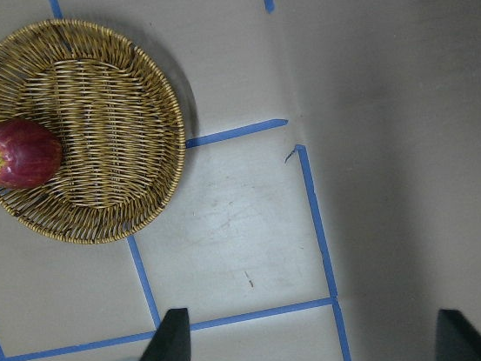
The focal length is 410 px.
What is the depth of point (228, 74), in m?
0.460
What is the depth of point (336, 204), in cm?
49.1
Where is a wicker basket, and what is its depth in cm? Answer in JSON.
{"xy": [70, 75], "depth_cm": 46.1}
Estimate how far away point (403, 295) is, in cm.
51.4
